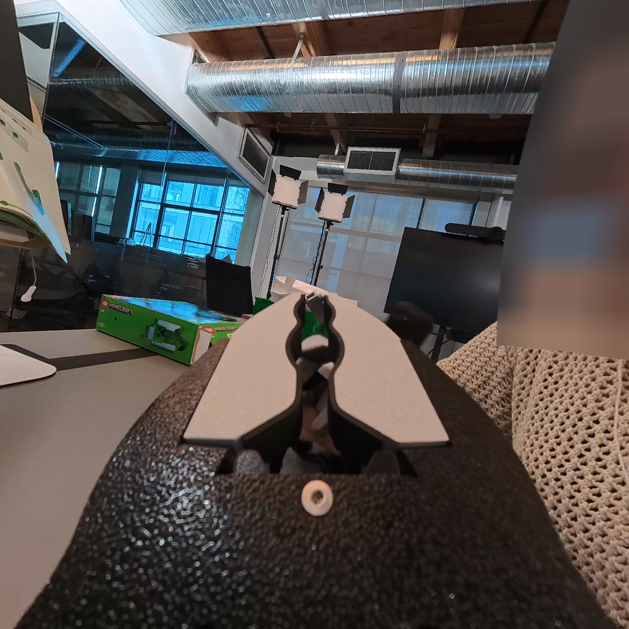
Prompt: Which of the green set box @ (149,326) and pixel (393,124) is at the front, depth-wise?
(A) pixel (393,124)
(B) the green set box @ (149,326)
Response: (B) the green set box @ (149,326)

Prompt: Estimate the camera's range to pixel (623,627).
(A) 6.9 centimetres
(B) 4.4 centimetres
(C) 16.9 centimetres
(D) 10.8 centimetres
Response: (C) 16.9 centimetres

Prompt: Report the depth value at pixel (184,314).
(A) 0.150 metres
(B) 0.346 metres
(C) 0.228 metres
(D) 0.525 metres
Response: (D) 0.525 metres

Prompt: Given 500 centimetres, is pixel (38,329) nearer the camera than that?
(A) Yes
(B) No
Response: (A) Yes

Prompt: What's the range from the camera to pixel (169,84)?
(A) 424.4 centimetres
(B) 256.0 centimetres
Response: (B) 256.0 centimetres

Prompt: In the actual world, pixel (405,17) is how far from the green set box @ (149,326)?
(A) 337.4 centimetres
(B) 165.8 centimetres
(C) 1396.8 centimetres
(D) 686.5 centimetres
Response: (A) 337.4 centimetres

